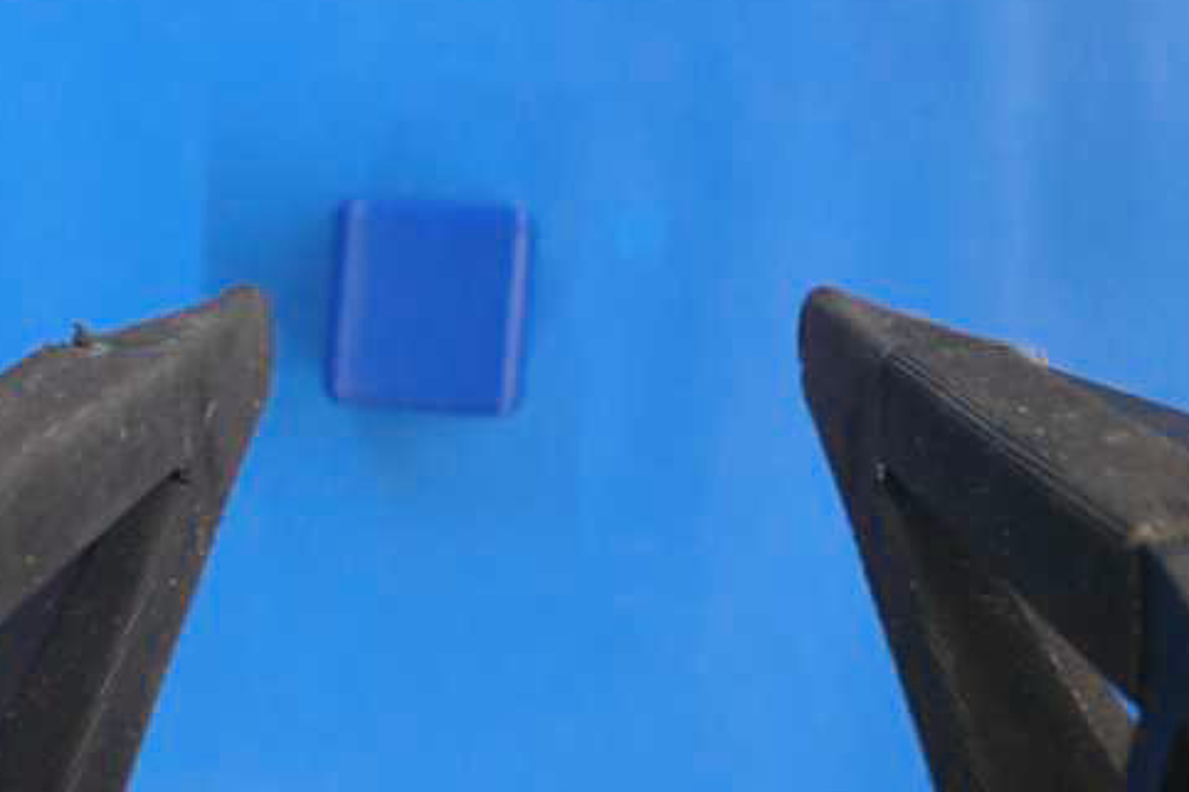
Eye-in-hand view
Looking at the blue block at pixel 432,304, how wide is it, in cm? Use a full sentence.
The blue block at pixel 432,304 has a width of 3.7 centimetres.

